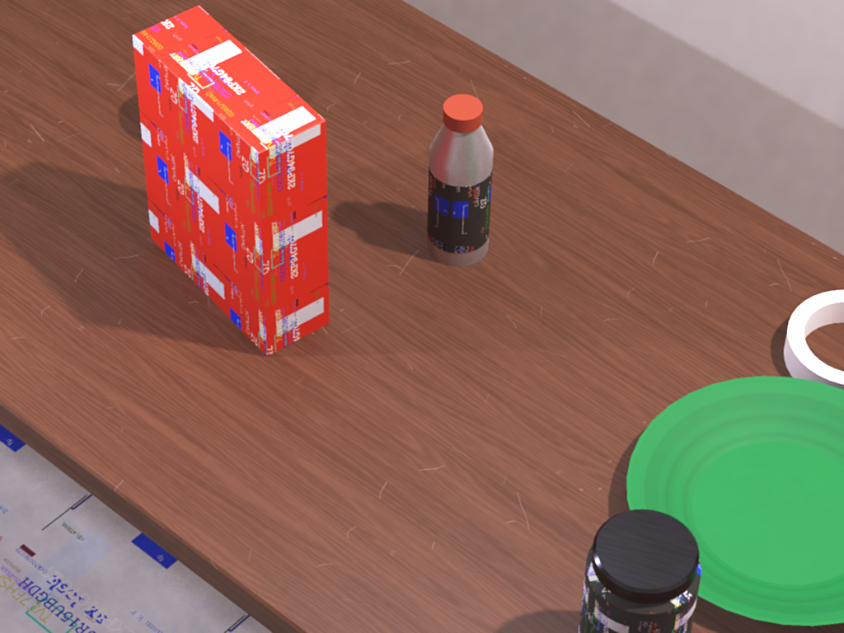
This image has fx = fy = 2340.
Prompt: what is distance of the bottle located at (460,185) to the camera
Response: around 5.9ft

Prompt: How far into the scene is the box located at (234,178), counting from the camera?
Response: around 5.6ft

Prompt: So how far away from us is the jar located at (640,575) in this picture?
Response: around 4.9ft

